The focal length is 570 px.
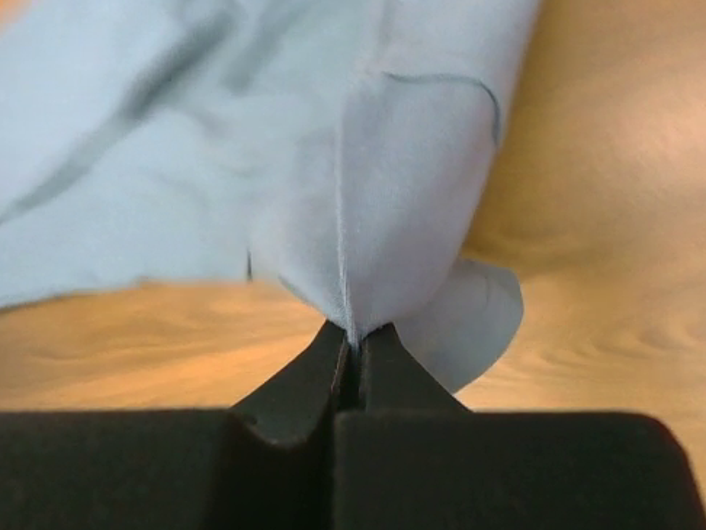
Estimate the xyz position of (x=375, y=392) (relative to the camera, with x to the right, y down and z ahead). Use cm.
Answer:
(0.4, 1.9, 8.8)

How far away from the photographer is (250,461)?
0.045m

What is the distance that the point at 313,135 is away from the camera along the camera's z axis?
34.6 centimetres

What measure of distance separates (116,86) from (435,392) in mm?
395

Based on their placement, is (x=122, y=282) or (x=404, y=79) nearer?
(x=404, y=79)

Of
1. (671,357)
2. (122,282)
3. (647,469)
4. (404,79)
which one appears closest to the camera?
(647,469)

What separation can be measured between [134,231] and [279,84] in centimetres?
15.0

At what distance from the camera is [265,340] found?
14.44 inches

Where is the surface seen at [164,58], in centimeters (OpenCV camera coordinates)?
(-12.7, -14.0, 38.6)

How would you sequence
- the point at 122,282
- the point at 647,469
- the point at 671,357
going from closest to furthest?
the point at 647,469 → the point at 671,357 → the point at 122,282

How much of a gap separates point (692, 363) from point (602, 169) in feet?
0.336

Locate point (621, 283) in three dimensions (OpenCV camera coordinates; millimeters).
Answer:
(132, 9, 274)

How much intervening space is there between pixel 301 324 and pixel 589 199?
18.2cm

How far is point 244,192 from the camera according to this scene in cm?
36.9

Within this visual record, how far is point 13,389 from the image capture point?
47.3 centimetres

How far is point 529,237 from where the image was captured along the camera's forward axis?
0.291 m

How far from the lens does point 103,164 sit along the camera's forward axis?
417 millimetres

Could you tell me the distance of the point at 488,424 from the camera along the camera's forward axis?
1.34 inches

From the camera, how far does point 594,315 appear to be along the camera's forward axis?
0.921ft

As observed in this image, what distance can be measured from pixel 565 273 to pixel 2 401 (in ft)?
1.478

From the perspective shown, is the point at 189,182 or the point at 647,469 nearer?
the point at 647,469

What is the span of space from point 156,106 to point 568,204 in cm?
28.4

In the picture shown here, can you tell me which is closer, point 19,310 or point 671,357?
point 671,357
